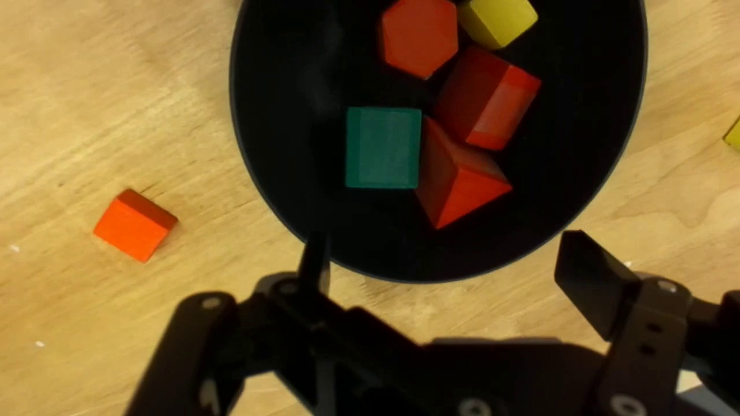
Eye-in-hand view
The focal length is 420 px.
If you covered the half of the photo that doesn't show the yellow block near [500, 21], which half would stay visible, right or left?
right
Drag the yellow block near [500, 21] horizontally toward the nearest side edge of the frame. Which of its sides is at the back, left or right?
left
